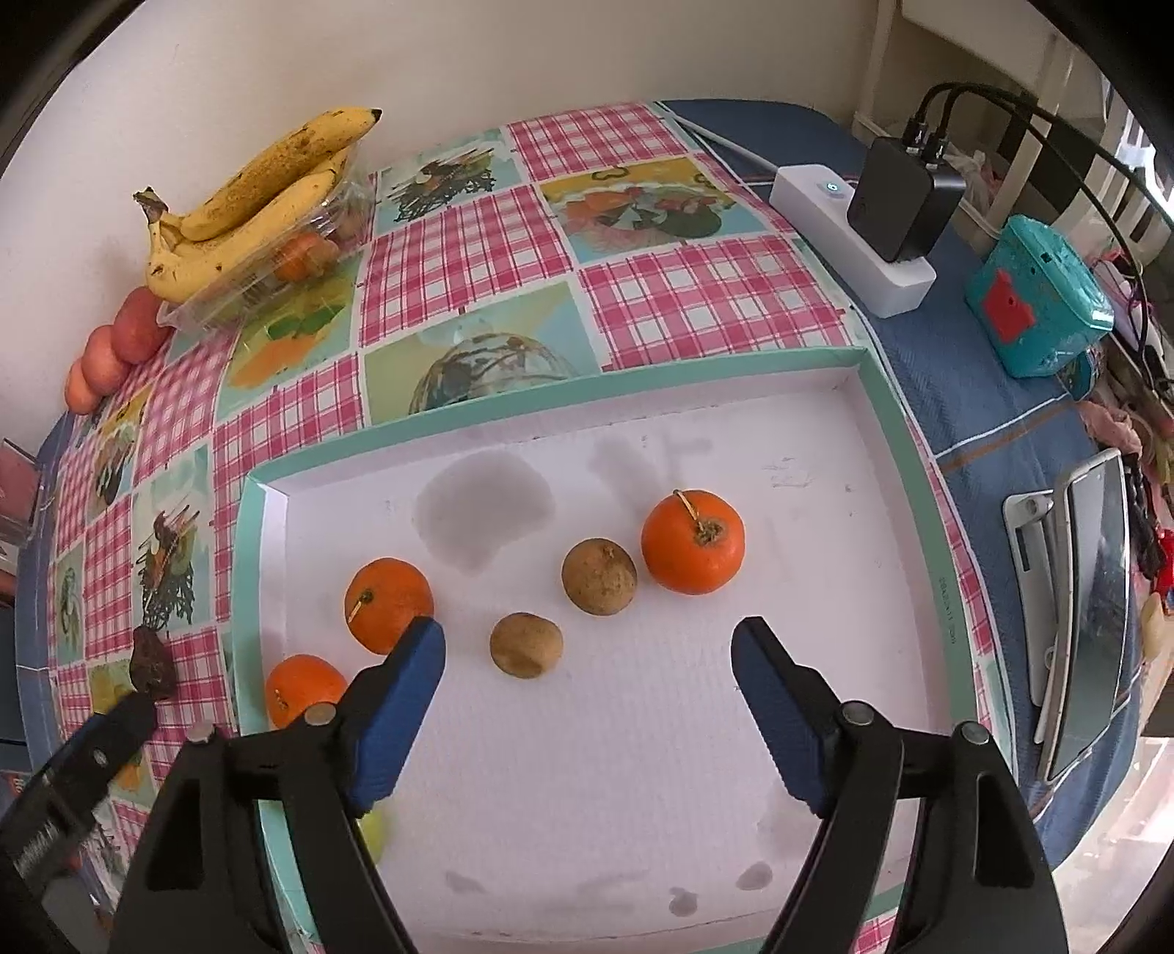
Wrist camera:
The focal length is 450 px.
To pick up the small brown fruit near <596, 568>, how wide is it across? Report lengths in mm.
I'd say 26 millimeters.

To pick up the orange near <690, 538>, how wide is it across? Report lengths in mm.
I'd say 35 millimeters.

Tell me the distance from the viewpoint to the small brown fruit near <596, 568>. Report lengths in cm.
Roughly 15.0 centimeters.

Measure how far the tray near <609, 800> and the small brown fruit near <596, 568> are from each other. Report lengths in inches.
I get 3.6 inches.

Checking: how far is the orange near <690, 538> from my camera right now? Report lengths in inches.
That's 5.6 inches.

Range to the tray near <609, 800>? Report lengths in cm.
Maybe 14.4 centimeters.

